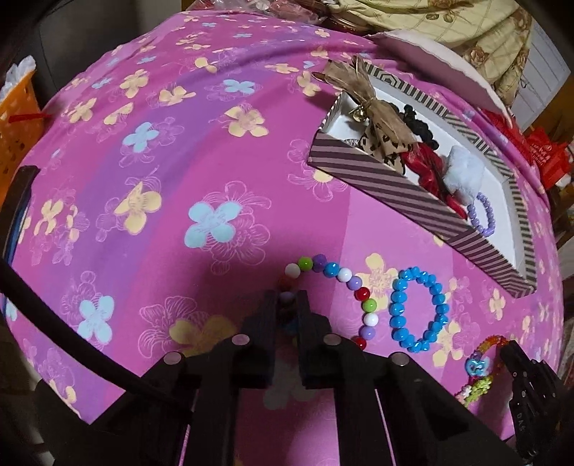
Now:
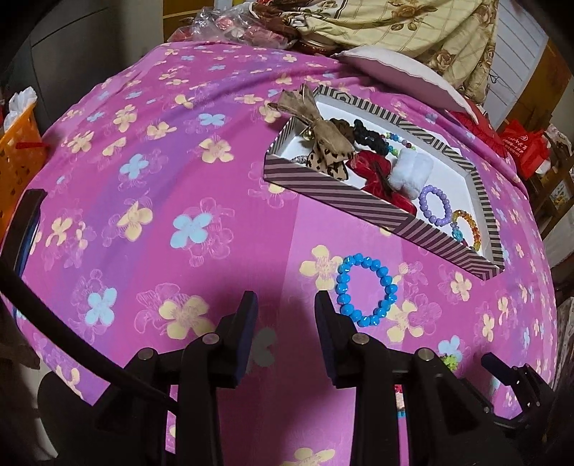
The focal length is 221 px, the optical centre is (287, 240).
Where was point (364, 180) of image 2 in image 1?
[417, 177]
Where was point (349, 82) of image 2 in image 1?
[388, 64]
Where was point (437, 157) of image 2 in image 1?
[480, 159]
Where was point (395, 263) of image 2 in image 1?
[446, 278]
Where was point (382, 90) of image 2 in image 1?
[419, 78]
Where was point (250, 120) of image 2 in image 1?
[287, 90]
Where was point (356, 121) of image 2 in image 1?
[407, 107]
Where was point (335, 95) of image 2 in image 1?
[380, 75]
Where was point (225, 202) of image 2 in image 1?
[259, 188]
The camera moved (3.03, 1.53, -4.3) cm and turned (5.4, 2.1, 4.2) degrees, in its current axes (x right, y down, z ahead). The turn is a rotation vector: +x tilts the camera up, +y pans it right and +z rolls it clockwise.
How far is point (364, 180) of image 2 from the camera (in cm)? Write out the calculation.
Match in image 1: (417, 177)
Lens distortion: too large to triangulate
Depth ~ 24.6 cm
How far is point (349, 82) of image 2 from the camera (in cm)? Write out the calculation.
Match in image 1: (388, 64)
Lens distortion: too large to triangulate
Depth ~ 39.2 cm
